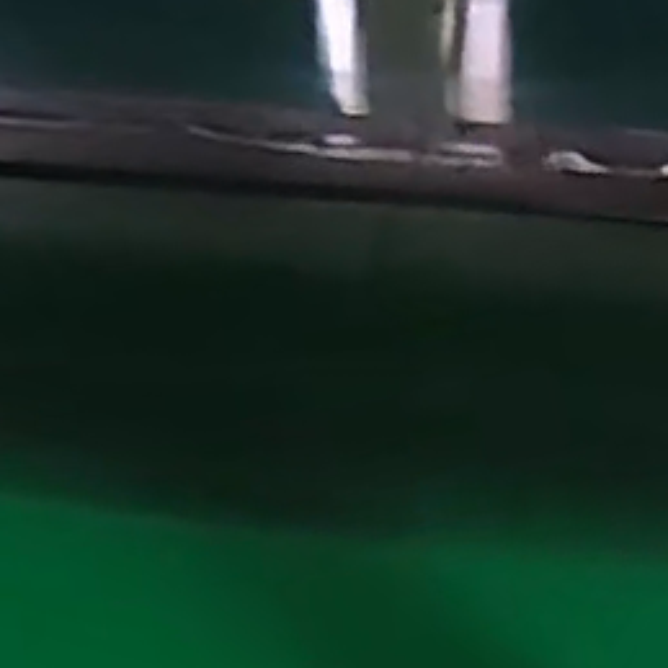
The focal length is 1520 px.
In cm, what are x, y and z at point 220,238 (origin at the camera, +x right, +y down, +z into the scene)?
(-6.2, -5.2, 83.9)

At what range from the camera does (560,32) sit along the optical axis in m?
1.85

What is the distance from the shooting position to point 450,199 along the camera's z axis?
0.83 meters

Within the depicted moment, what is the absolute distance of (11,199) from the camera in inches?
34.76

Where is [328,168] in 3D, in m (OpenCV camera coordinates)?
(-0.003, -0.092, 0.849)

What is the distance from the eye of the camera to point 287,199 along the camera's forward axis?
852mm

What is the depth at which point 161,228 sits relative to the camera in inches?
33.46

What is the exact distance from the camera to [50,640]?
75.8cm

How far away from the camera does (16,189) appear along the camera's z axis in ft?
2.91

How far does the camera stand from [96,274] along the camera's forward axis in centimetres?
82.4

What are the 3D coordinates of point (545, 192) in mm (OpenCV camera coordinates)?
(115, -77, 825)

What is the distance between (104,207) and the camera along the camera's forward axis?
870mm
